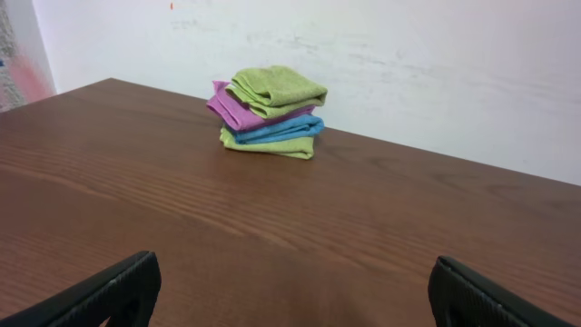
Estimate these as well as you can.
left or right of the jaws: the cloth at (x=242, y=121) Left
Along the approach axis, how far is the cloth at (x=242, y=121) ahead of the jaws? 35.3 cm
